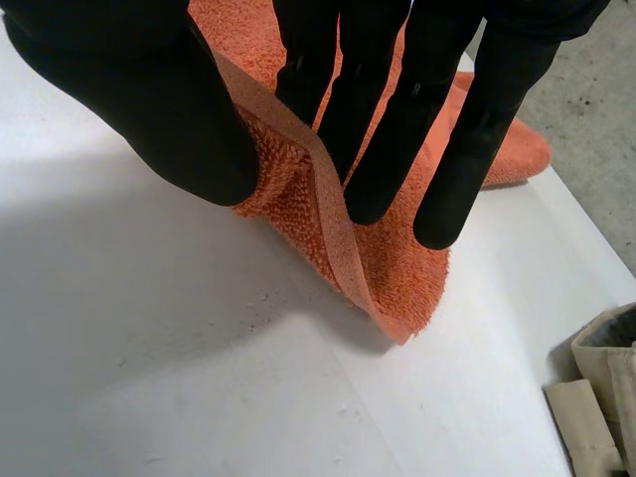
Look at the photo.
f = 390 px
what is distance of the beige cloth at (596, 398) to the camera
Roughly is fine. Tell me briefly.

Close to 23 cm.

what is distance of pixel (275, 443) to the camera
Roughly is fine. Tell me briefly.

Close to 12 cm.

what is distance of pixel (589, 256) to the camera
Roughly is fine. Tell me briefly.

Close to 42 cm.

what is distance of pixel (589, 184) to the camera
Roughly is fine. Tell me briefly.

Close to 53 cm.

